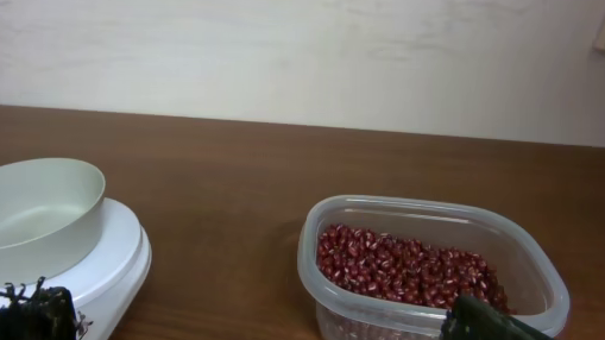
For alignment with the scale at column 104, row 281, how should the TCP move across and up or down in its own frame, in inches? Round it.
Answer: Left 5 in; down 5 in.
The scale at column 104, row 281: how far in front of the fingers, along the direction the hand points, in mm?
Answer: 147 mm.
